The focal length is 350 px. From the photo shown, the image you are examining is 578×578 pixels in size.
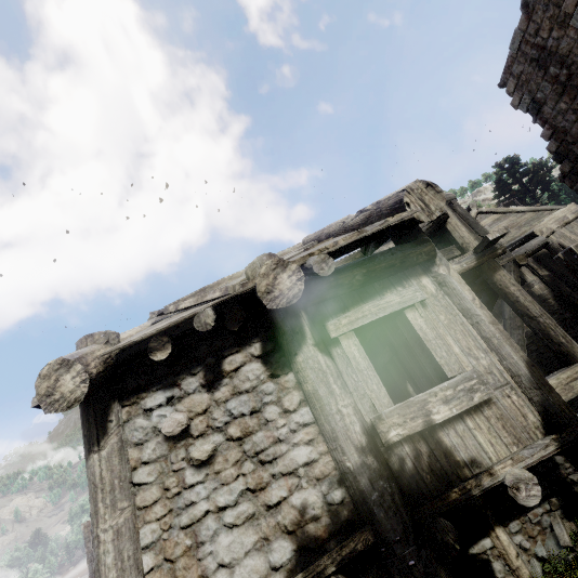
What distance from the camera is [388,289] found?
480 cm

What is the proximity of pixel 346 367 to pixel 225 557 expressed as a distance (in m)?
2.31

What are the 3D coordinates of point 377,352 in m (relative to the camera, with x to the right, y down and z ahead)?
(2.15, 1.54, 8.75)

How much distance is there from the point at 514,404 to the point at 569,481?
18.7 ft

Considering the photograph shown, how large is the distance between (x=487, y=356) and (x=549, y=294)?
1679 cm

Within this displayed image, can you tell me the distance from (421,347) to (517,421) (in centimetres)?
120

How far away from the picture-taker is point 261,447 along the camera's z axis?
3.89m

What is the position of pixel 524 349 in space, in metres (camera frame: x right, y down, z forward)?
(5.86, 1.48, 9.10)

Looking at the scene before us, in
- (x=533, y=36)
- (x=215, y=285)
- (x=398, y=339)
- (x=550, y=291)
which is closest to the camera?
(x=398, y=339)

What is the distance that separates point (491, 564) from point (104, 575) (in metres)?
7.46

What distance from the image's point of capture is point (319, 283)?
4.75 metres

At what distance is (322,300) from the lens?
4.77 m

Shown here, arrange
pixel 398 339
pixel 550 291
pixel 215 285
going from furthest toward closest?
pixel 550 291, pixel 215 285, pixel 398 339

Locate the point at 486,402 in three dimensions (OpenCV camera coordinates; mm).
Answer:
(2219, 1267, 4110)

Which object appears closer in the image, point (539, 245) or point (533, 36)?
point (533, 36)

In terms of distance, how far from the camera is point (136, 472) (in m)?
3.83

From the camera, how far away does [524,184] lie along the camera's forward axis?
165 feet

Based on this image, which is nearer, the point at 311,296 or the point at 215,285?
the point at 311,296

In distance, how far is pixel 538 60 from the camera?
1143 centimetres

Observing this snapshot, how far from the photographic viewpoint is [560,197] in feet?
185

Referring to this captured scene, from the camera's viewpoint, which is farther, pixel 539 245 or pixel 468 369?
pixel 539 245

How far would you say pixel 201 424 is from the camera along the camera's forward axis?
404 centimetres

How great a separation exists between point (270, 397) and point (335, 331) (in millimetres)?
1148
